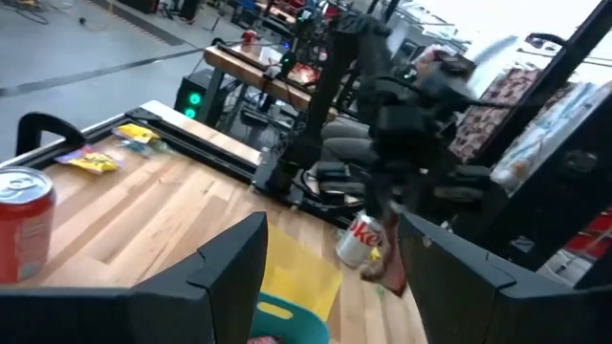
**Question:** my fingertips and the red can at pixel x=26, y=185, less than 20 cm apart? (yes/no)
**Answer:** No

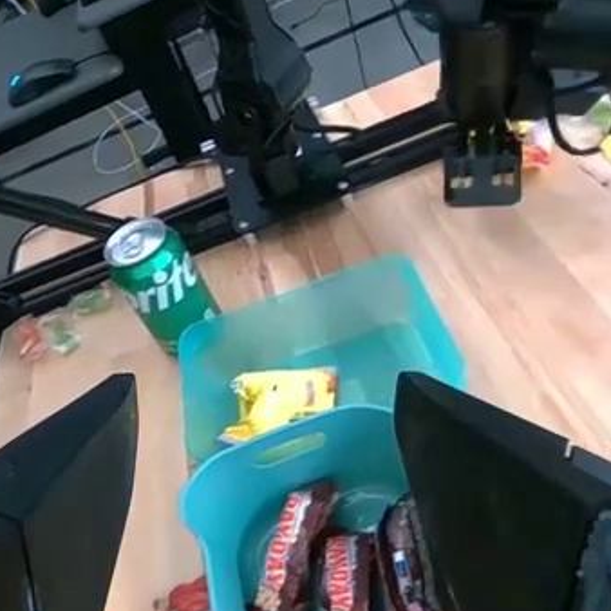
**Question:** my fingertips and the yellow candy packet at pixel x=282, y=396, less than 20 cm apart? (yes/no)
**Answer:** No

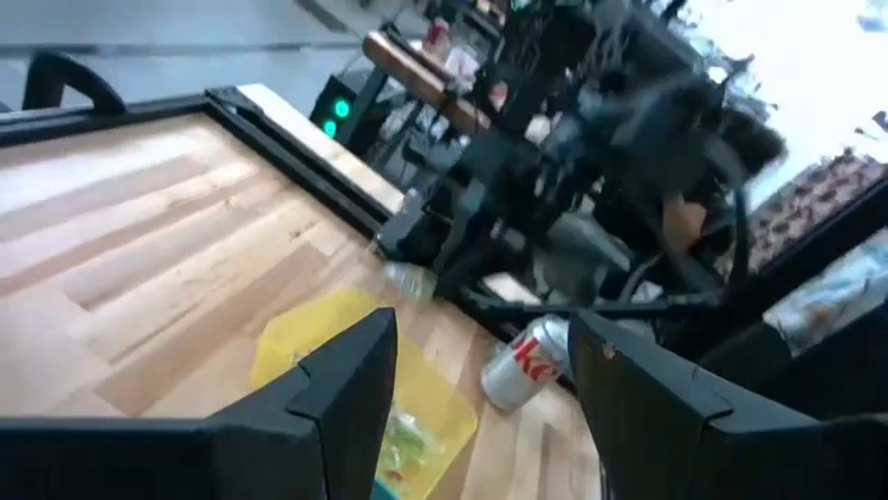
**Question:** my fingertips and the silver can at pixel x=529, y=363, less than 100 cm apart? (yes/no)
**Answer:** Yes

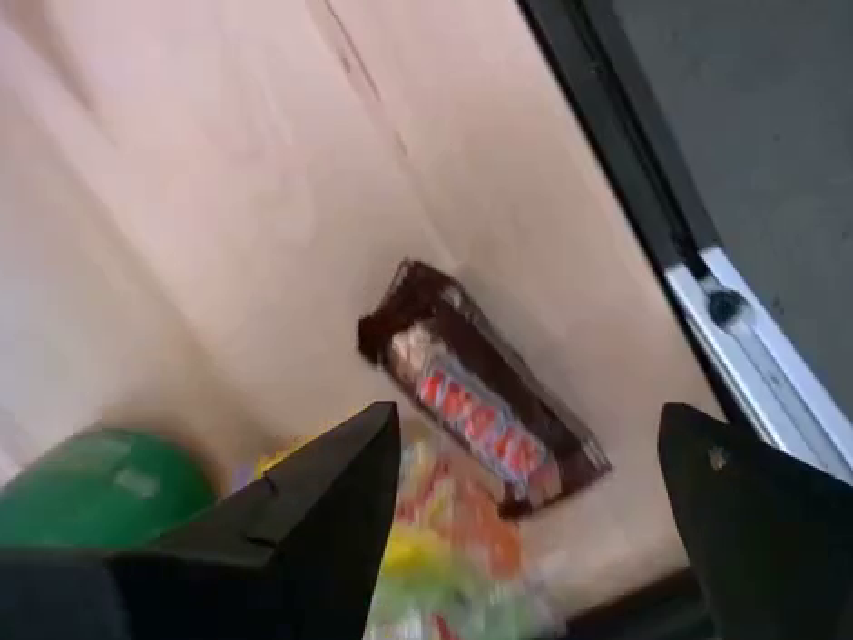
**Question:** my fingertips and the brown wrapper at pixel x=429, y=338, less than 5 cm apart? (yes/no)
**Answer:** No

